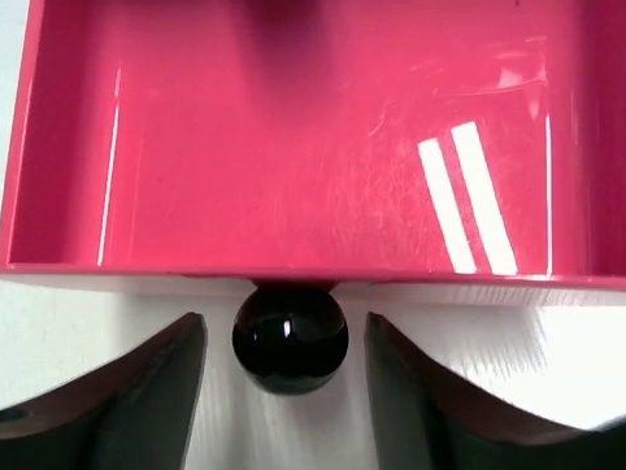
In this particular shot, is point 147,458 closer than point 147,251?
Yes

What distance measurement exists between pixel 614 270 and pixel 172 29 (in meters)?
0.156

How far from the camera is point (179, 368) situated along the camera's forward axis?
122 mm

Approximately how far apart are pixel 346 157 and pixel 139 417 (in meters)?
0.092

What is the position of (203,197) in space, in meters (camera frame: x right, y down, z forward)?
(-0.034, -0.011, 0.159)

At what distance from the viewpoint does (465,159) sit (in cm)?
14.6

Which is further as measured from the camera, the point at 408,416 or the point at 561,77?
the point at 561,77

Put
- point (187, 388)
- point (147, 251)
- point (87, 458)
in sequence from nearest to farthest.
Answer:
1. point (87, 458)
2. point (187, 388)
3. point (147, 251)

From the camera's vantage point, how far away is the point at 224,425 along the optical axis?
0.202 metres

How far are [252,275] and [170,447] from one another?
4.4 cm

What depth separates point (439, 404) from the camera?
82mm

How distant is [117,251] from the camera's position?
0.525 feet

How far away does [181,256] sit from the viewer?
0.154m

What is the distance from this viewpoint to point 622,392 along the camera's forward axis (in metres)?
0.178

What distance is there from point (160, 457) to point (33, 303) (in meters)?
0.171

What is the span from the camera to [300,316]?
120mm

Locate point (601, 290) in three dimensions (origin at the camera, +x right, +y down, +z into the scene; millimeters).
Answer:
(62, 12, 109)

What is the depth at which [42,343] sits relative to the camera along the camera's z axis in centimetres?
23.2

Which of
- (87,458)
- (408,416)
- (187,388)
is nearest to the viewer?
(87,458)

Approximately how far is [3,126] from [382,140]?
236 mm

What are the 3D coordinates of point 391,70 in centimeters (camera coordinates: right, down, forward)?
(2.4, -5.0, 16.0)

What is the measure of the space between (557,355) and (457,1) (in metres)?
0.128

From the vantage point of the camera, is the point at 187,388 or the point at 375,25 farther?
the point at 375,25
